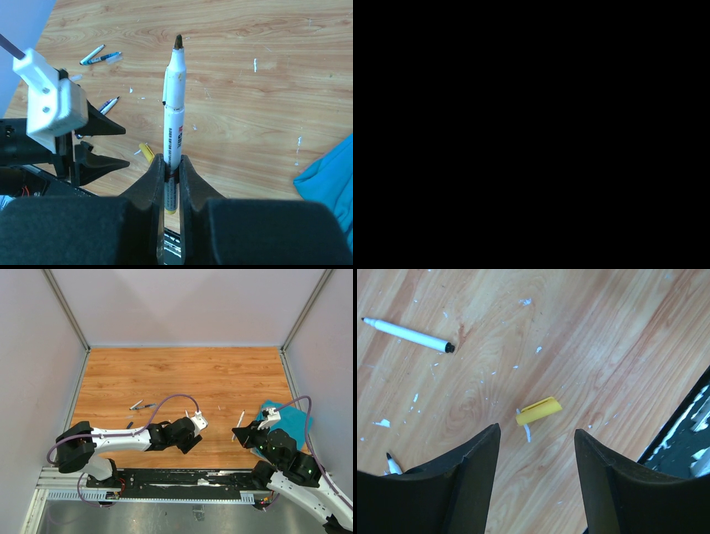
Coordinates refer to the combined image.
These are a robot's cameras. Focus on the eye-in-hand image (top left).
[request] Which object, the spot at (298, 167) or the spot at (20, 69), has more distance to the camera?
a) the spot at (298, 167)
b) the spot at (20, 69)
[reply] a)
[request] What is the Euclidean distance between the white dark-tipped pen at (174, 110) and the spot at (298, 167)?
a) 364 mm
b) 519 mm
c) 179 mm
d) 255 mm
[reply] d)
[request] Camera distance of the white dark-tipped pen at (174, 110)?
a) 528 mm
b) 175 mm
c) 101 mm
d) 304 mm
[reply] c)
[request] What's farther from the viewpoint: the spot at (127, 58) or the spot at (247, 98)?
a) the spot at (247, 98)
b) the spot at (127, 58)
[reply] b)
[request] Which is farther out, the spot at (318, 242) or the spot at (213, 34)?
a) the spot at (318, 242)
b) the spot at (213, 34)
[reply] b)
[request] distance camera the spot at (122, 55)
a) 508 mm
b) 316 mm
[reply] a)
